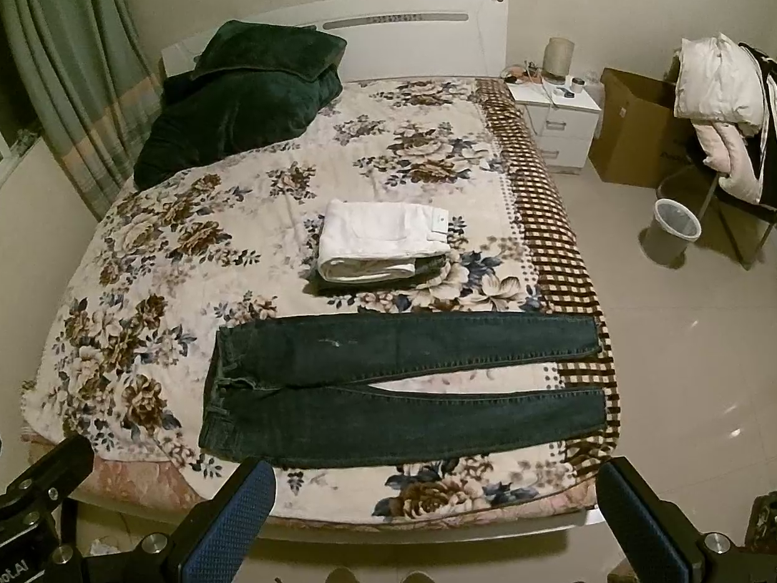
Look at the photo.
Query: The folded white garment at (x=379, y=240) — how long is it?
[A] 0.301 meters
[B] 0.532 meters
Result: A
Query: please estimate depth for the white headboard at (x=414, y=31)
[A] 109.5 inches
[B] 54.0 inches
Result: B
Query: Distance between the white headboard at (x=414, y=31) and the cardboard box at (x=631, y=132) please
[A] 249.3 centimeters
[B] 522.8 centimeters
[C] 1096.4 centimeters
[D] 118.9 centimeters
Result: D
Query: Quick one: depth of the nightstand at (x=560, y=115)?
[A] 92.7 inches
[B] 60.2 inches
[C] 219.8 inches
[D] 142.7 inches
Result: B
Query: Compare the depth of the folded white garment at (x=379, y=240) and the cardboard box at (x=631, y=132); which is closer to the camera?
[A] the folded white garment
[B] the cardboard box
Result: A
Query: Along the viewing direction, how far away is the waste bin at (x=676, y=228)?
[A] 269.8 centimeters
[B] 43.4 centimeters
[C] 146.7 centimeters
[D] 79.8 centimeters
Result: C
